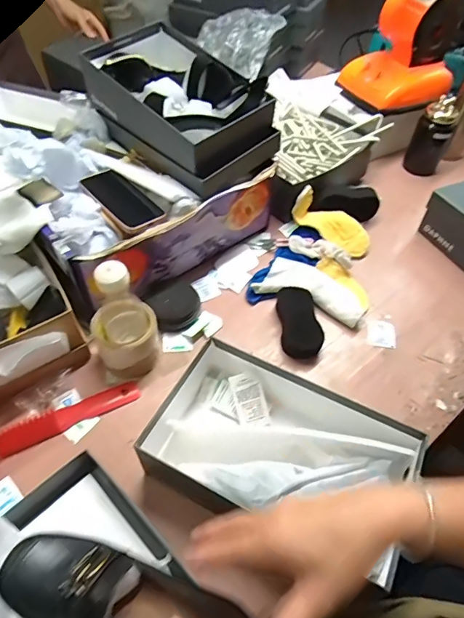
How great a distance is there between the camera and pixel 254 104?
667mm

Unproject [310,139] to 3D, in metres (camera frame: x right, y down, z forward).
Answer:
(0.161, -0.348, 0.873)

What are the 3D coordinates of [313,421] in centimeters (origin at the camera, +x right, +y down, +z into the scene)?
(11.3, 15.5, 58.6)

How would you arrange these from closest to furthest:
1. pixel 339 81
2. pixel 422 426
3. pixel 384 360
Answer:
pixel 422 426, pixel 384 360, pixel 339 81

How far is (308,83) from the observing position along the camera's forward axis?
959 millimetres

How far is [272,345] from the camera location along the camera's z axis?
0.68 meters

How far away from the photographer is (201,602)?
377 millimetres

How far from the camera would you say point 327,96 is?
38.05 inches

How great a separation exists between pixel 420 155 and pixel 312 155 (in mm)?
291

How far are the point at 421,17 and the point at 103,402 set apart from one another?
90.2 centimetres

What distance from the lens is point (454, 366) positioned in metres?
0.65

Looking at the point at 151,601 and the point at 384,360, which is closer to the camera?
the point at 151,601

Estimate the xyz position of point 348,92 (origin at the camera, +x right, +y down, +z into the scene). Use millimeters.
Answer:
(264, -492, 964)

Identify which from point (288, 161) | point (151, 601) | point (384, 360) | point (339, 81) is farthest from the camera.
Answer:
point (339, 81)

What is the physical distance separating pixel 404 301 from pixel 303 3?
0.85m

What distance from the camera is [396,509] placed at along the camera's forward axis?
1.006ft

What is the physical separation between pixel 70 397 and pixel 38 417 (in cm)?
5.2

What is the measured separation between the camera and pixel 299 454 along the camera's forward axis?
55.9cm

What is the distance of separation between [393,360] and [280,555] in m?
0.43

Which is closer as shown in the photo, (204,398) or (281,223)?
(204,398)

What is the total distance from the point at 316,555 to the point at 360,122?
84.8 centimetres

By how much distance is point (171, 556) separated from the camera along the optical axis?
0.47 meters
